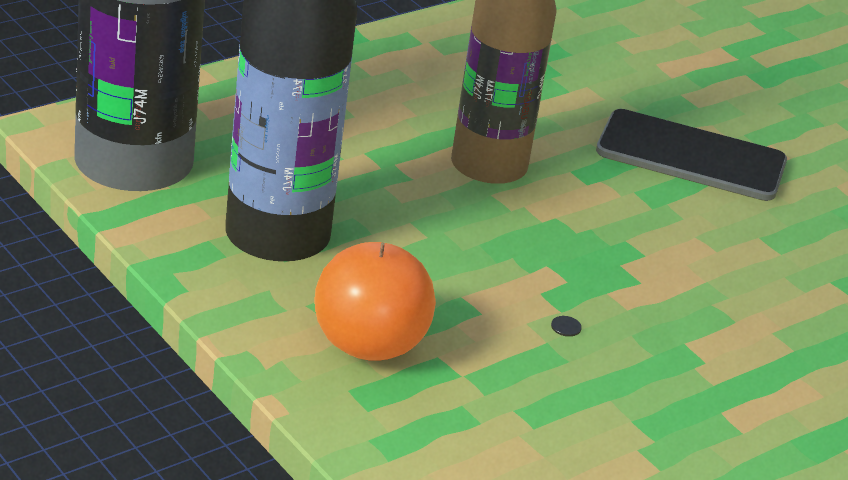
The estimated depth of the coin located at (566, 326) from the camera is 5 ft.
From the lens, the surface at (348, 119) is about 5 ft away.
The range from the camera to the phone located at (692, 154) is 5 ft.
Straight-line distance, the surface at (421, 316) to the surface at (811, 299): 1 ft.
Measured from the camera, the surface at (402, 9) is 11 ft away.
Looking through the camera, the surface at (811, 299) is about 5 ft away.
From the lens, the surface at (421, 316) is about 4 ft away.
